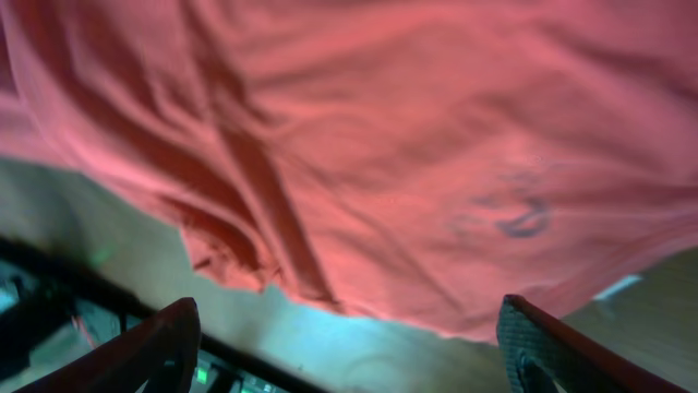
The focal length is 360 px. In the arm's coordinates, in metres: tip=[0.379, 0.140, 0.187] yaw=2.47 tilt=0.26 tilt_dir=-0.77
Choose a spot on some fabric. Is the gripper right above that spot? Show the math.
Fabric: at (410, 158)
Where the gripper would land: (414, 142)
Gap right in the image ≈ -0.002 m
Gap up in the image ≈ -0.013 m
Image right, in the arm's axes = (cos(yaw), sin(yaw)) = (cos(2.47), sin(2.47)) = (-0.783, 0.622)
Image up, in the arm's axes = (-sin(yaw), cos(yaw)) = (-0.622, -0.783)
Move = gap right * image right + gap up * image up = -0.002 * (-0.783, 0.622) + (-0.013) * (-0.622, -0.783) = (0.010, 0.009) m
Goal = tip + move = (0.379, 0.140) + (0.010, 0.009) = (0.389, 0.149) m
Length of the move = sqrt(0.010^2 + 0.009^2) = 0.013 m
Lined up (within 0.02 m)? 0.013 < 0.02, so yes
